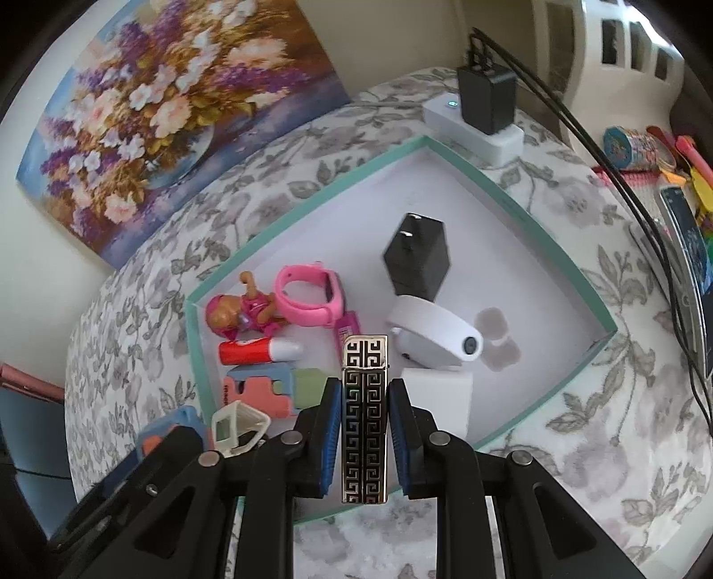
How far do you reckon the pink doll at <236, 311> is from the red tube at <248, 352>? Tell me briefly.

3.8 centimeters

What's the camera's distance to the tray at <512, 260>? Tell me briefly.

Roughly 18.2 centimeters from the viewpoint.

What distance separates the black adapter at <485, 107> from the camera? Answer in a sentence.

I'd estimate 16.9 centimeters.

Verify: the spot at pixel <497, 302> has smaller depth from the camera than the pink doll at <236, 311>. True or false?

true

How much is the distance from the tray at <512, 260> to the black plug at <419, 260>? Answer in a sentence.

That's roughly 8.9 centimeters.

I'd like the distance from the camera to the red tube at <248, 352>. Tell me briefly.

Estimated at 19.9 centimeters.

The black plug at <419, 260> — depth? Tell me briefly.

14.9 centimeters or so.

Which has the lower depth value, the spot at pixel <349, 323> or the spot at pixel <283, 472>? Answer in a sentence.

The spot at pixel <283, 472> is the nearer one.

